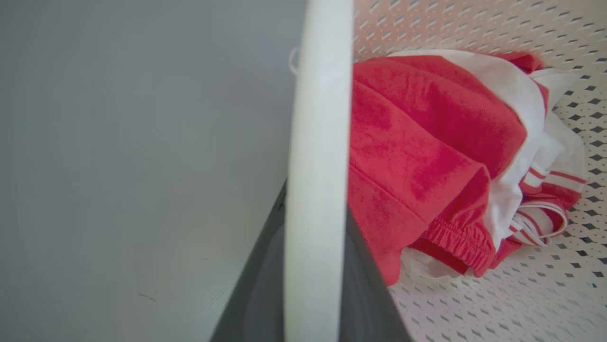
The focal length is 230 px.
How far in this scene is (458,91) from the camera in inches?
4.81

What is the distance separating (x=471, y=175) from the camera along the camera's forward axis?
0.12 meters

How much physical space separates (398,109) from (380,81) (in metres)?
0.02

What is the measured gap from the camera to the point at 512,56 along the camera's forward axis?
0.15m

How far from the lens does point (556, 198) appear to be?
0.557 feet

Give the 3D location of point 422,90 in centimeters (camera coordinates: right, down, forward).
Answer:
(6.9, -4.2, 13.1)

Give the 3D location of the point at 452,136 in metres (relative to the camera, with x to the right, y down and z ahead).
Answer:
(0.087, -0.015, 0.133)

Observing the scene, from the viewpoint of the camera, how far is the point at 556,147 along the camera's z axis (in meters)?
0.16

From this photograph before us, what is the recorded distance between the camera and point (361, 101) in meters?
0.12

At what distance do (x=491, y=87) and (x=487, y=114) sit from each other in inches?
0.96

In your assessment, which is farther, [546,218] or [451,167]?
[546,218]

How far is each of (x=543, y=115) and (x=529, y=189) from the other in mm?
68

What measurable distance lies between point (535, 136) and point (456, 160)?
54mm

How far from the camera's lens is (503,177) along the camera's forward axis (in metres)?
0.14

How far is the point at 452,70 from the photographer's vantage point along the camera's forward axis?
13.4 centimetres

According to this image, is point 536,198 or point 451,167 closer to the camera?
point 451,167

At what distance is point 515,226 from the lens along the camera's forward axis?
0.536 ft

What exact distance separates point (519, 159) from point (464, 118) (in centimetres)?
4.7

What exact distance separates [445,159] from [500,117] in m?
0.04

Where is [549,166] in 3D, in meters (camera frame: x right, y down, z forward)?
(0.187, 0.003, 0.166)
